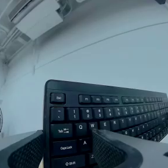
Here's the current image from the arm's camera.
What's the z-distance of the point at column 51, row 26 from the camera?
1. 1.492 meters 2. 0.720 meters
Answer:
1
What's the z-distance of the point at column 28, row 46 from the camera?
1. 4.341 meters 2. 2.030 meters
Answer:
2
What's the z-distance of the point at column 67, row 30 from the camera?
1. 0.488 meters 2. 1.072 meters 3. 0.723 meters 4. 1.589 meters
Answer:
4
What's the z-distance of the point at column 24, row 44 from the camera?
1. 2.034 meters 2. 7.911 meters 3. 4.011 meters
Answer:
1
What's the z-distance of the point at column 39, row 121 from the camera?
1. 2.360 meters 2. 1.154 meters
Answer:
2
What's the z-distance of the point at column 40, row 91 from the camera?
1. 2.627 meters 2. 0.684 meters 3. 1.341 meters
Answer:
3
